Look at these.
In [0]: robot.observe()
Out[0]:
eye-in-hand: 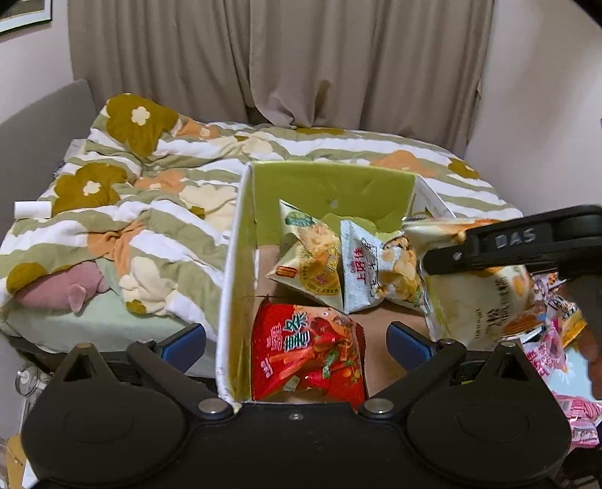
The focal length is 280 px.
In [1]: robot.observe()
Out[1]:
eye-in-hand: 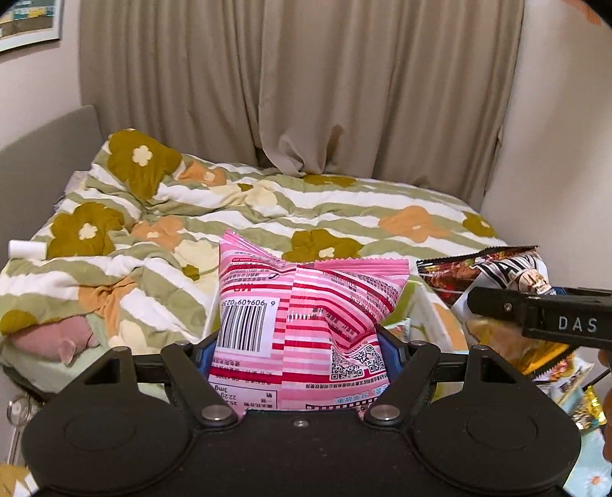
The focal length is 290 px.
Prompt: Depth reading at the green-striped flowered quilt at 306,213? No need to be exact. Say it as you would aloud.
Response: One thousand eleven millimetres.

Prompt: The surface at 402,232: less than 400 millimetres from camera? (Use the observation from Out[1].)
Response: No.

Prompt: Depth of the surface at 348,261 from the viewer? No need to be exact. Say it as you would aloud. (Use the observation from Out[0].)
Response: Three hundred forty millimetres.

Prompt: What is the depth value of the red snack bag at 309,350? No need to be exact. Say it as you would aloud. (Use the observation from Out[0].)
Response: Two hundred eleven millimetres.

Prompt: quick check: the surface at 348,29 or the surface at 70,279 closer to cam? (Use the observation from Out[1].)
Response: The surface at 70,279.

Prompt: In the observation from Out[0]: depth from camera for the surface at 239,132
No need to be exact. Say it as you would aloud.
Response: One thousand one hundred forty-two millimetres.

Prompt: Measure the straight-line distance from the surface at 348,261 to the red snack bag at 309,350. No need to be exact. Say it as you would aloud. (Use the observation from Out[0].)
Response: One hundred fifty-six millimetres.

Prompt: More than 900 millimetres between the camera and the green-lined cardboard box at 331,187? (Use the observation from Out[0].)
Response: No.

